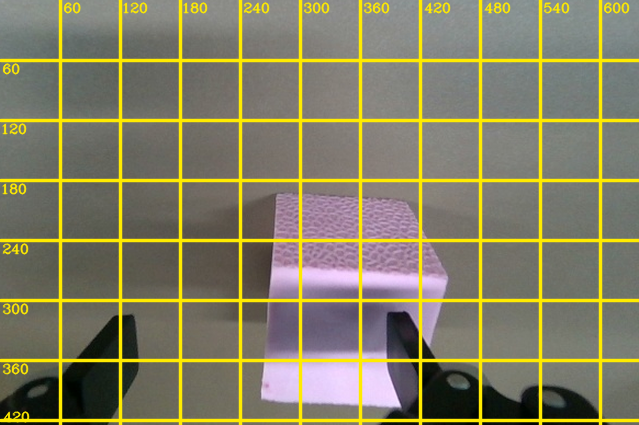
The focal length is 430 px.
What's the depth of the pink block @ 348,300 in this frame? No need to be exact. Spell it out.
Five inches
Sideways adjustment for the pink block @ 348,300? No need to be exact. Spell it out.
Right: one inch
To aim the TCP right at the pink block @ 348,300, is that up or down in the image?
Up
